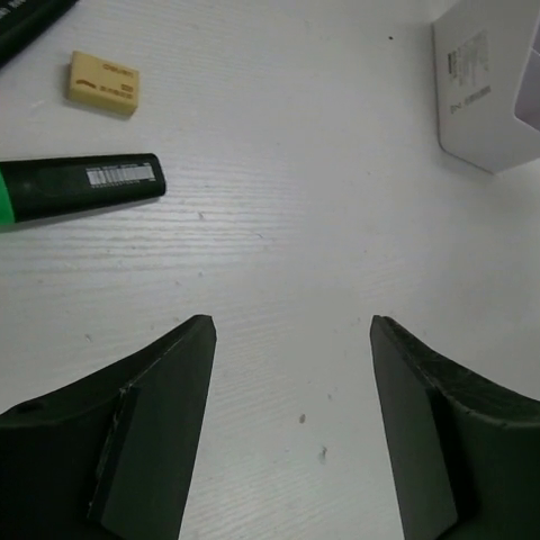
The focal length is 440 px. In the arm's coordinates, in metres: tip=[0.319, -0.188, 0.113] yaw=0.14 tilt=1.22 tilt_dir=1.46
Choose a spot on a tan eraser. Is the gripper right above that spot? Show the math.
Tan eraser: pixel (106, 84)
Going straight down, the gripper lands at: (184, 348)
Error right in the picture: about -0.056 m
Error up in the picture: about 0.128 m
Picture right, in the arm's axes = (cos(yaw), sin(yaw)) = (cos(0.14), sin(0.14)) = (0.990, 0.140)
Picture up, in the arm's axes = (-sin(yaw), cos(yaw)) = (-0.140, 0.990)
Move = error right * picture right + error up * picture up = -0.056 * (0.990, 0.140) + 0.128 * (-0.140, 0.990) = (-0.073, 0.119) m
Goal = tip + move = (0.319, -0.188) + (-0.073, 0.119) = (0.246, -0.069) m
Length of the move = sqrt((-0.073)^2 + 0.119^2) = 0.140 m
Lined up (within 0.02 m)? 0.140 >= 0.02, so no
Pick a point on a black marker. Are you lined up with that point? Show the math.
Black marker: pixel (8, 191)
Going straight down, the gripper lands at: (184, 348)
Error right in the picture: about -0.089 m
Error up in the picture: about 0.060 m
Picture right, in the arm's axes = (cos(yaw), sin(yaw)) = (cos(0.14), sin(0.14)) = (0.990, 0.140)
Picture up, in the arm's axes = (-sin(yaw), cos(yaw)) = (-0.140, 0.990)
Move = error right * picture right + error up * picture up = -0.089 * (0.990, 0.140) + 0.060 * (-0.140, 0.990) = (-0.097, 0.047) m
Goal = tip + move = (0.319, -0.188) + (-0.097, 0.047) = (0.222, -0.141) m
Length of the move = sqrt((-0.097)^2 + 0.047^2) = 0.108 m
Lined up (within 0.02 m)? 0.108 >= 0.02, so no
